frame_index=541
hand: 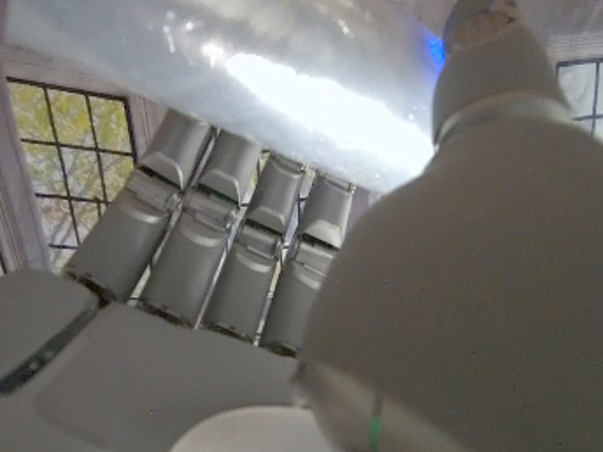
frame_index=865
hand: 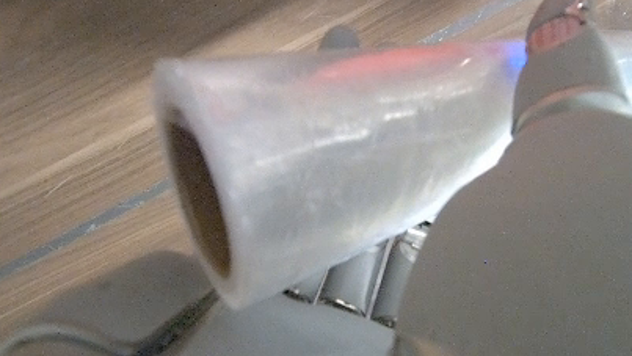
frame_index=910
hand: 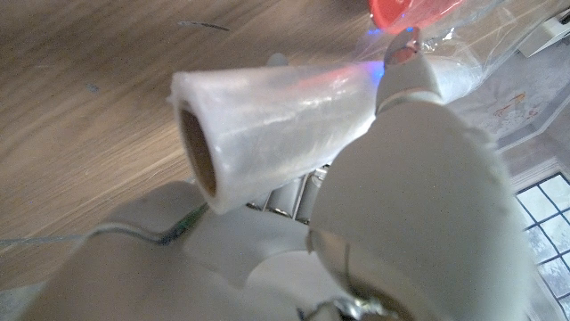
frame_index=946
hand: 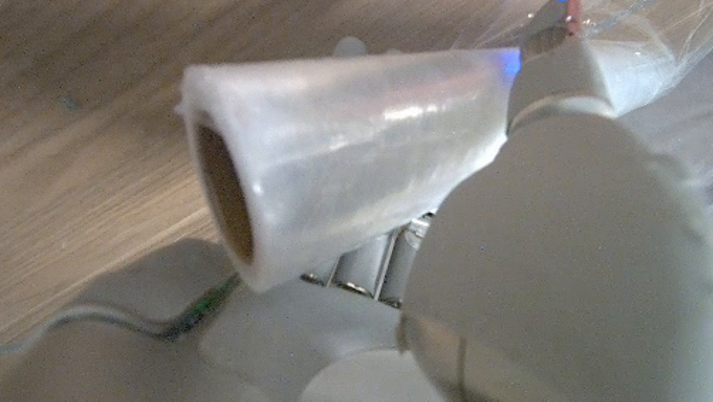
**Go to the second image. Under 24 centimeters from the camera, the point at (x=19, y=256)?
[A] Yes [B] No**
[B]

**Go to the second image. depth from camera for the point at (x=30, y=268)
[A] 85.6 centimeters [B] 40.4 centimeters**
[B]

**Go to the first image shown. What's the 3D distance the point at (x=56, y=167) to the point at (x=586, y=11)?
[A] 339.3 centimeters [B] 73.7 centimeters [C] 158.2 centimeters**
[B]

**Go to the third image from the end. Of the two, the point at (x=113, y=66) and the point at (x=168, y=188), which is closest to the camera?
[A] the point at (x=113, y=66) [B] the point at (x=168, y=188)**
[A]

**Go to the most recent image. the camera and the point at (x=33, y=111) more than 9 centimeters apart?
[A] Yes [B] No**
[A]

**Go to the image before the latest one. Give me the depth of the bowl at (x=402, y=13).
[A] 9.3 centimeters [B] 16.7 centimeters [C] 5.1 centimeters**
[B]

